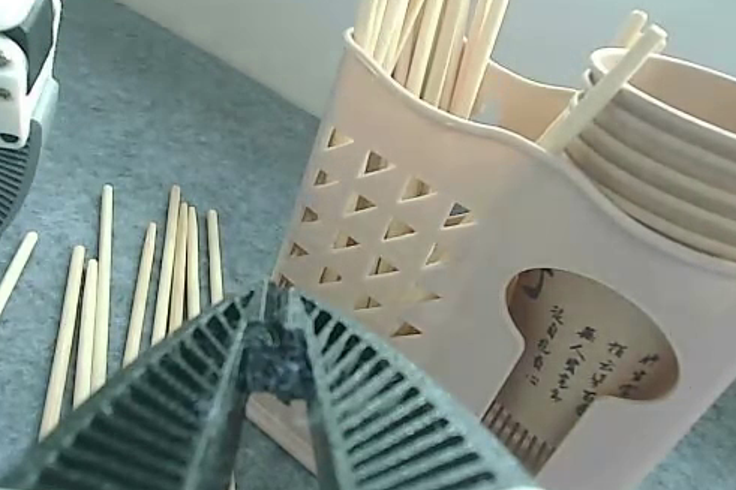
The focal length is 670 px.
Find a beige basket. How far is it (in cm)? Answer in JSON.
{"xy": [384, 245], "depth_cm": 21.7}
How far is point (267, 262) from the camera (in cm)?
36.0
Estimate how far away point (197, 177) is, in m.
0.41
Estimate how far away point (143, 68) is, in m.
0.51
